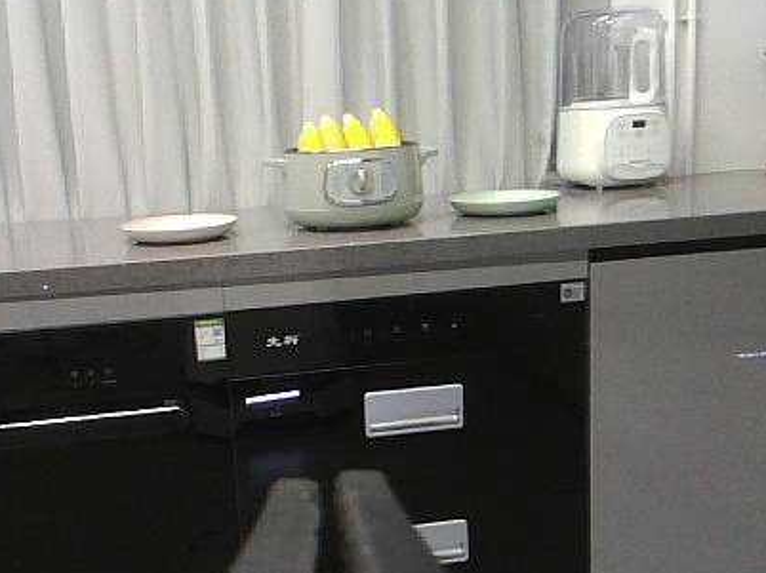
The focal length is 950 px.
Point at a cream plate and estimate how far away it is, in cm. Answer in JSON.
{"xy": [178, 229], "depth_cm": 154.3}
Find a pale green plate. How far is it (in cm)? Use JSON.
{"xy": [502, 202], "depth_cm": 164.1}
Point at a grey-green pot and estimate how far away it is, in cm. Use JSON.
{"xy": [355, 183], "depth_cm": 150.8}
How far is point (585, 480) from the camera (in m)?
1.59
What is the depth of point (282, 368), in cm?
146.4
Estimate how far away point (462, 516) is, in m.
1.57
